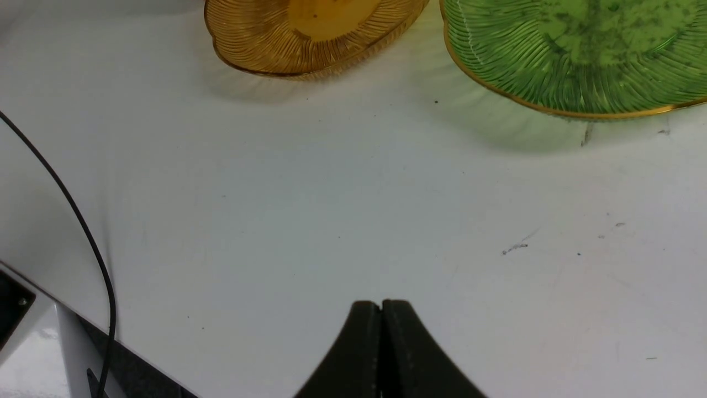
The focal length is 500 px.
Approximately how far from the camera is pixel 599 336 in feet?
0.94

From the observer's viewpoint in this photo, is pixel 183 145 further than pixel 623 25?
Yes

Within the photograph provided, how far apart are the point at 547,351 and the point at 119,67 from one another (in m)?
0.54

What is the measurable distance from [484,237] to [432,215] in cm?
4.1

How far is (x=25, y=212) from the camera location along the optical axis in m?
0.53

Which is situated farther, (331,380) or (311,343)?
(311,343)

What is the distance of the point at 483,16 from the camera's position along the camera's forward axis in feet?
1.29

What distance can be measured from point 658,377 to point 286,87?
370 mm

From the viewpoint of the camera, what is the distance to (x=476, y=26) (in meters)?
0.39

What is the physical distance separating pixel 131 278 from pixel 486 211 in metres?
0.31

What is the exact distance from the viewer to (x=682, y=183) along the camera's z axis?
305mm

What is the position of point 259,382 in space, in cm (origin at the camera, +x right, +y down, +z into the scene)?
(-7.2, 12.1, 34.8)

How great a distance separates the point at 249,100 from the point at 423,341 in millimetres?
430

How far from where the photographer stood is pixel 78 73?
605 mm

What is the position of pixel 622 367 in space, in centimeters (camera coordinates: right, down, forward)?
(14.1, 8.8, 27.6)

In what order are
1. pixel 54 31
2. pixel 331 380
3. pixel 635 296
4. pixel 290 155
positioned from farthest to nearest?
pixel 54 31 → pixel 290 155 → pixel 635 296 → pixel 331 380

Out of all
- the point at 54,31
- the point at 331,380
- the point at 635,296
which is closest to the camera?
the point at 331,380

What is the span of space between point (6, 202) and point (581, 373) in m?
0.59

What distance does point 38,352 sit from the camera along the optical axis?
17.33 inches

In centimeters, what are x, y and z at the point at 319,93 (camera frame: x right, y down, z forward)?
(-4.0, -10.3, 45.2)

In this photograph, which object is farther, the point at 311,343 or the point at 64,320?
the point at 64,320

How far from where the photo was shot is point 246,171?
1.469ft

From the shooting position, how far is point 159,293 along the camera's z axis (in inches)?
16.57
